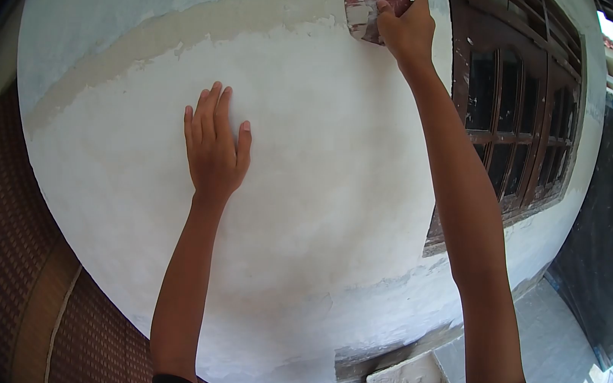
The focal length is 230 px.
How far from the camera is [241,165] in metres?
0.324

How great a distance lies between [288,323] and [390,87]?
0.630 metres

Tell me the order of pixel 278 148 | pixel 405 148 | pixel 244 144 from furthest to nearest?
1. pixel 405 148
2. pixel 278 148
3. pixel 244 144

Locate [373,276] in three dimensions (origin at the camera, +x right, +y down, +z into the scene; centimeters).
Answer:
(16.7, 21.2, 54.2)

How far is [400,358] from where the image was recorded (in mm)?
1021

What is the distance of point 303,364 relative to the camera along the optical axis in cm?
80.9

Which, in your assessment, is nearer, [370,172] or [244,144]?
[244,144]

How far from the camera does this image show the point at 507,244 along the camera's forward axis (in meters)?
0.632

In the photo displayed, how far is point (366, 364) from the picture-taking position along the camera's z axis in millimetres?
971

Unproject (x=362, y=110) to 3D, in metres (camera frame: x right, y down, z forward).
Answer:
(0.088, -0.130, 0.348)

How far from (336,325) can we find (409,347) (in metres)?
0.682

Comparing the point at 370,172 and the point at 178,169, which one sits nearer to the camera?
the point at 178,169

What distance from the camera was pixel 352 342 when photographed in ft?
2.469

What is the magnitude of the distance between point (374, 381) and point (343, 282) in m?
0.740

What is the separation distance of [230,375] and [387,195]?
3.506 feet

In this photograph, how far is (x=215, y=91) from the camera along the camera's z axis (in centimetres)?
27.9

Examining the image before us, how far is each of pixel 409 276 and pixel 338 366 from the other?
0.711m

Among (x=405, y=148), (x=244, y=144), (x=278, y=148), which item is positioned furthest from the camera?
(x=405, y=148)

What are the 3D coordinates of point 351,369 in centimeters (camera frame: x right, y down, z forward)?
(23.9, 94.7, 96.1)

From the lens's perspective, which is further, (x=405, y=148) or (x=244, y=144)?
(x=405, y=148)

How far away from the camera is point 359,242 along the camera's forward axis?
0.476 meters

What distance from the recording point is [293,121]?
1.115 feet

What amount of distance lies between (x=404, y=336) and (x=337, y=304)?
0.570 meters
